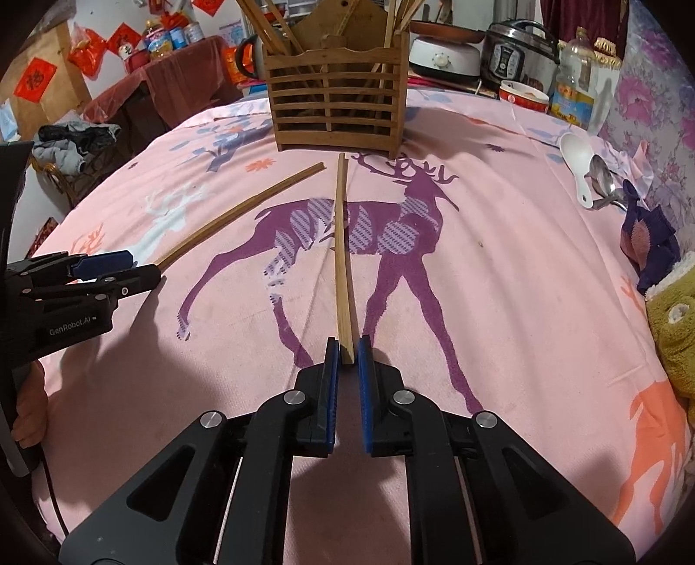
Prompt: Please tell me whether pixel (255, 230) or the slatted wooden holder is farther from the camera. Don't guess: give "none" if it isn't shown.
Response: the slatted wooden holder

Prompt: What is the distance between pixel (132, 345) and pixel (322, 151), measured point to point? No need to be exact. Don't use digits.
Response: twenty-six centimetres

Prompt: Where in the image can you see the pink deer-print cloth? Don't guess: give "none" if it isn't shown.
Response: (500, 278)

